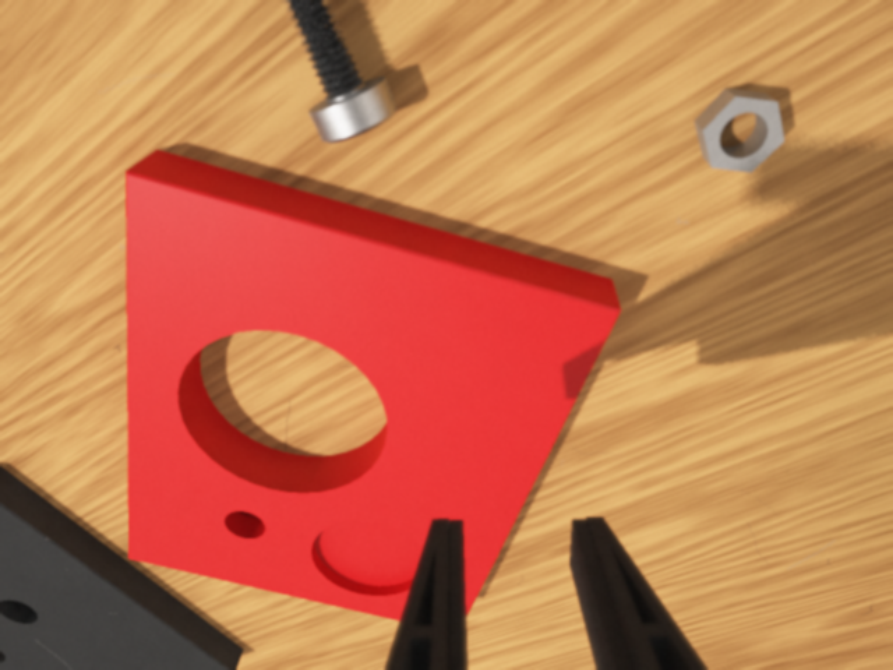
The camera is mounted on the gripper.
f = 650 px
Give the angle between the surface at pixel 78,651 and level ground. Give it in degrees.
about 0°

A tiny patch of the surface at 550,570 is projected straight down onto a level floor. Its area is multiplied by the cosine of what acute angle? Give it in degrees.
about 0°

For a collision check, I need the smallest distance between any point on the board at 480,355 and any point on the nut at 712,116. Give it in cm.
about 3.1 cm

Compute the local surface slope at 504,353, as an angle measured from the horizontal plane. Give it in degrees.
about 0°

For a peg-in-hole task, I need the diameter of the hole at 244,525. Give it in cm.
about 1.1 cm

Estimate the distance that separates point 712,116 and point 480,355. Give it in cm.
about 6.4 cm

